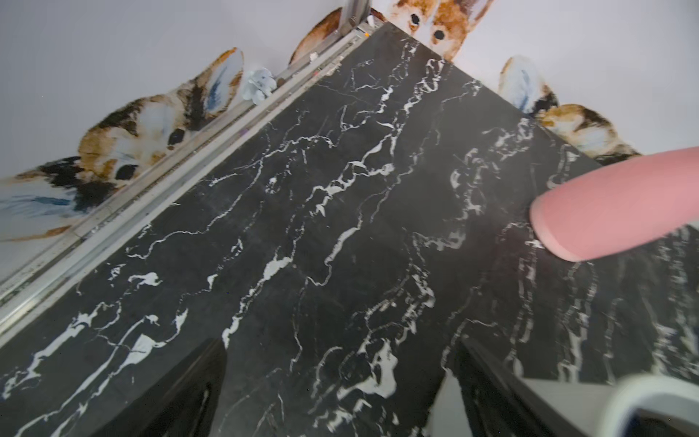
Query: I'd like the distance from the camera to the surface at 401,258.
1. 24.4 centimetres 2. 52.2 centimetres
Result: 1. 24.4 centimetres
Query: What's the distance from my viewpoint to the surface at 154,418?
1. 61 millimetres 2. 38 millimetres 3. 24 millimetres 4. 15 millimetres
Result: 1. 61 millimetres
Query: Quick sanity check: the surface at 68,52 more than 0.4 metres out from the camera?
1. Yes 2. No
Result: 2. No
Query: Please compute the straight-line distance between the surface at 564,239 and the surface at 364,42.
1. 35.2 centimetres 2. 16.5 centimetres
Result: 1. 35.2 centimetres
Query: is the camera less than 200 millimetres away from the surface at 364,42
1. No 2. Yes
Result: 1. No
